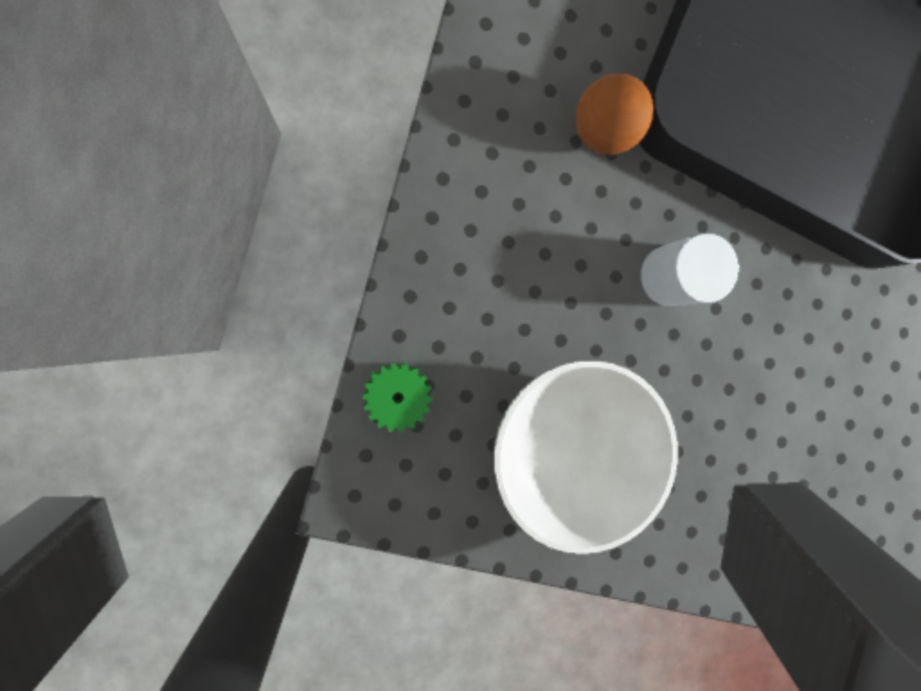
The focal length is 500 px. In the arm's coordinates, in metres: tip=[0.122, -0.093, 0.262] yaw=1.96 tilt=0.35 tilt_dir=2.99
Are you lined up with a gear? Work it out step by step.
Gear: pixel (403, 405)
Spot straight below the gripper: (390, 396)
Offset right in the picture ≈ 0.008 m
Offset up in the picture ≈ -0.005 m
Picture right, in the arm's axes = (cos(yaw), sin(yaw)) = (cos(1.96), sin(1.96)) = (-0.379, 0.925)
Picture up, in the arm's axes = (-sin(yaw), cos(yaw)) = (-0.925, -0.379)
Move = offset right * picture right + offset up * picture up = 0.008 * (-0.379, 0.925) + (-0.005) * (-0.925, -0.379) = (0.002, 0.009) m
New position = tip + move = (0.122, -0.093) + (0.002, 0.009) = (0.124, -0.084) m
Distance to move = sqrt(0.002^2 + 0.009^2) = 0.009 m
Lined up (within 0.02 m)? 0.009 < 0.02, so yes
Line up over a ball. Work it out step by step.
Ball: pixel (614, 114)
Spot straight below the gripper: (390, 396)
Offset right in the picture ≈ 0.125 m
Offset up in the picture ≈ 0.151 m
Picture right, in the arm's axes = (cos(yaw), sin(yaw)) = (cos(1.96), sin(1.96)) = (-0.379, 0.925)
Picture up, in the arm's axes = (-sin(yaw), cos(yaw)) = (-0.925, -0.379)
Move = offset right * picture right + offset up * picture up = 0.125 * (-0.379, 0.925) + 0.151 * (-0.925, -0.379) = (-0.187, 0.058) m
New position = tip + move = (0.122, -0.093) + (-0.187, 0.058) = (-0.065, -0.035) m
Distance to move = sqrt((-0.187)^2 + 0.058^2) = 0.196 m
Lined up to begin with (within 0.02 m)? 0.196 >= 0.02, so no
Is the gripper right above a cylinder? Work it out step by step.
Cylinder: pixel (689, 270)
Spot straight below the gripper: (390, 396)
Offset right in the picture ≈ 0.169 m
Offset up in the picture ≈ 0.066 m
Picture right, in the arm's axes = (cos(yaw), sin(yaw)) = (cos(1.96), sin(1.96)) = (-0.379, 0.925)
Picture up, in the arm's axes = (-sin(yaw), cos(yaw)) = (-0.925, -0.379)
Move = offset right * picture right + offset up * picture up = 0.169 * (-0.379, 0.925) + 0.066 * (-0.925, -0.379) = (-0.125, 0.131) m
New position = tip + move = (0.122, -0.093) + (-0.125, 0.131) = (-0.003, 0.038) m
Distance to move = sqrt((-0.125)^2 + 0.131^2) = 0.181 m
Lined up (within 0.02 m)? 0.181 >= 0.02, so no
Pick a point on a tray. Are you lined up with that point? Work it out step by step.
Tray: pixel (799, 116)
Spot straight below the gripper: (390, 396)
Offset right in the picture ≈ 0.274 m
Offset up in the picture ≈ 0.172 m
Picture right, in the arm's axes = (cos(yaw), sin(yaw)) = (cos(1.96), sin(1.96)) = (-0.379, 0.925)
Picture up, in the arm's axes = (-sin(yaw), cos(yaw)) = (-0.925, -0.379)
Move = offset right * picture right + offset up * picture up = 0.274 * (-0.379, 0.925) + 0.172 * (-0.925, -0.379) = (-0.263, 0.188) m
New position = tip + move = (0.122, -0.093) + (-0.263, 0.188) = (-0.141, 0.095) m
Distance to move = sqrt((-0.263)^2 + 0.188^2) = 0.323 m
Lined up (within 0.02 m)? 0.323 >= 0.02, so no
